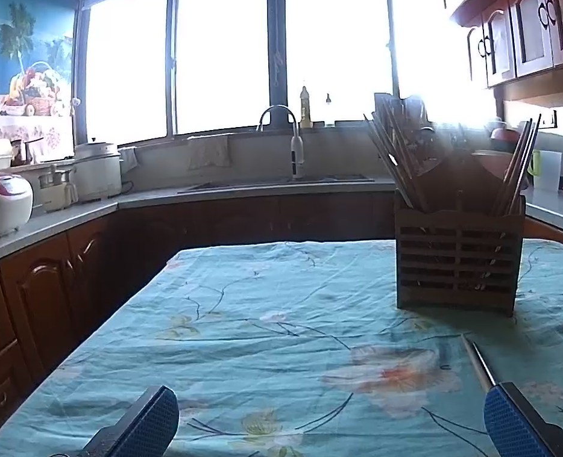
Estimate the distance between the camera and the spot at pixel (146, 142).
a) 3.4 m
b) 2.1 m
b)
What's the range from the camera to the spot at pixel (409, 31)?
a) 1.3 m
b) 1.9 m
b)
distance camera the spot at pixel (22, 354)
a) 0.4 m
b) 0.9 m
b)
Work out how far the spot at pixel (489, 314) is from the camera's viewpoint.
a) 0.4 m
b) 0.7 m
a)
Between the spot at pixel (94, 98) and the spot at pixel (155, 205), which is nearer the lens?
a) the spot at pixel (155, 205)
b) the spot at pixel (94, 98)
a)
